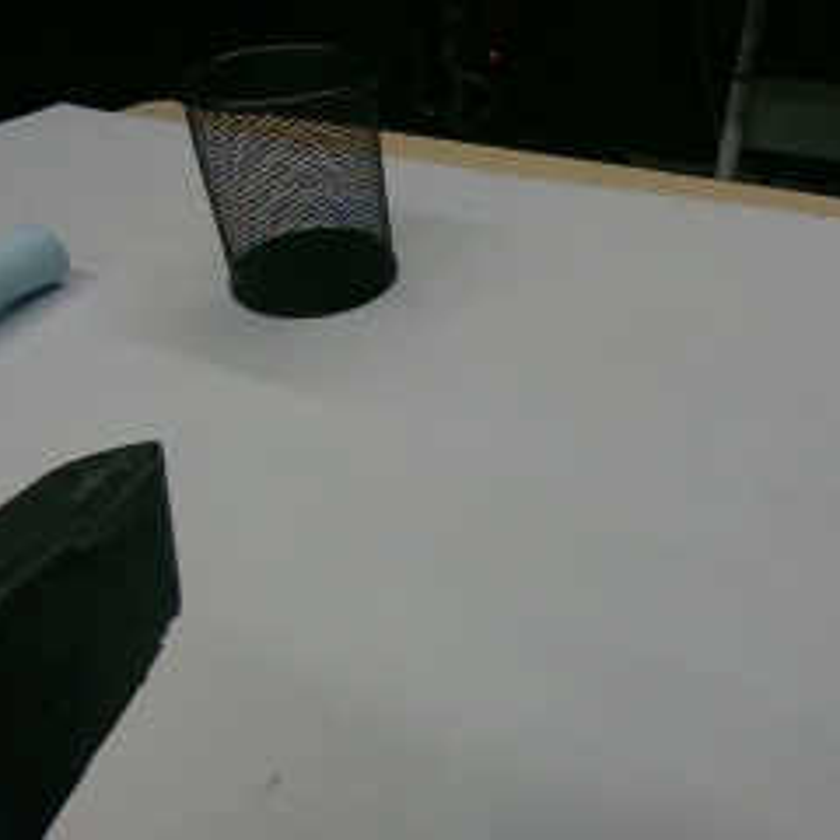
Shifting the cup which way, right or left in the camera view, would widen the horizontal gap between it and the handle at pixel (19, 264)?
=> right
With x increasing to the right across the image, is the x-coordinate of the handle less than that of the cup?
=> yes
